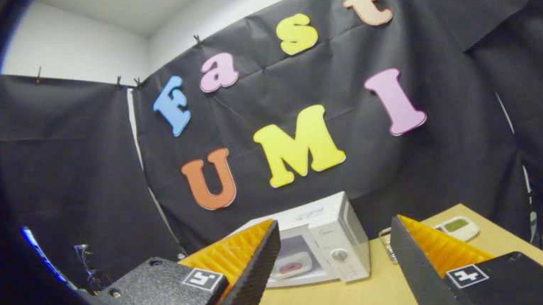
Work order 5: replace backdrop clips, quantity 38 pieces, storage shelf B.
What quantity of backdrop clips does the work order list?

38 pieces

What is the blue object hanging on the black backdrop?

It is a letter F.

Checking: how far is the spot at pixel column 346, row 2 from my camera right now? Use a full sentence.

Measured from the camera, the spot at pixel column 346, row 2 is 33.5 inches away.

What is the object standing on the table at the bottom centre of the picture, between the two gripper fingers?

It is a white, boxy appliance that looks like a small microwave or oven.

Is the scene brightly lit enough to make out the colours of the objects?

Yes, the scene is lit well enough for the colours to show clearly.

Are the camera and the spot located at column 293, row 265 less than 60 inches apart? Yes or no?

Yes

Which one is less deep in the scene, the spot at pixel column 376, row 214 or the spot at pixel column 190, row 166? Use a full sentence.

In the comparison between the spot at pixel column 376, row 214 and the spot at pixel column 190, row 166, the closer to the camera is the spot at pixel column 376, row 214.

